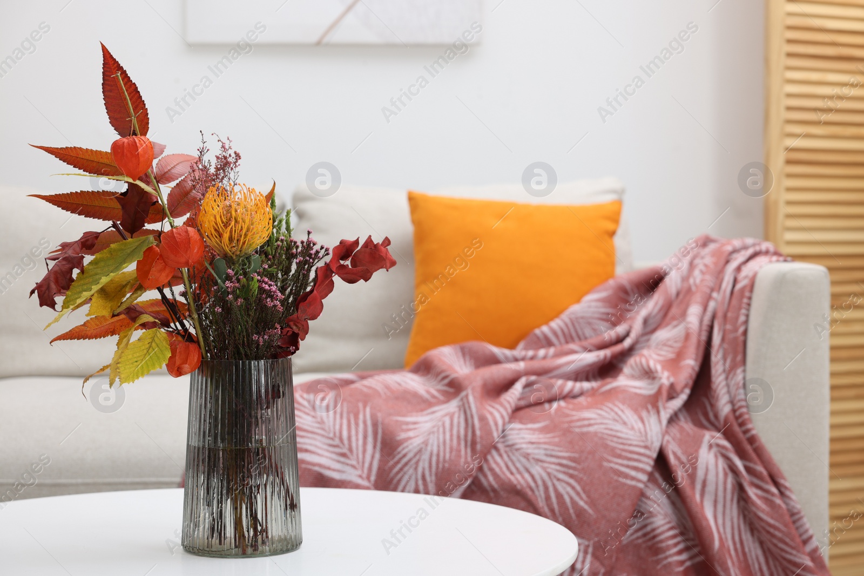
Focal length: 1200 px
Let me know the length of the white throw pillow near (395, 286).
0.8 metres.
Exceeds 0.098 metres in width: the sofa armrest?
Yes.
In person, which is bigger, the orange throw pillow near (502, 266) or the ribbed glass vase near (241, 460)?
The orange throw pillow.
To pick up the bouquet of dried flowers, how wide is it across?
0.4 metres.
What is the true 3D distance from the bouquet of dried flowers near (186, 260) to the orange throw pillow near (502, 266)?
1.2 metres.
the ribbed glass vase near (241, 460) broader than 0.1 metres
Yes.
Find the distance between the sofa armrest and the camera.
2.1 metres.
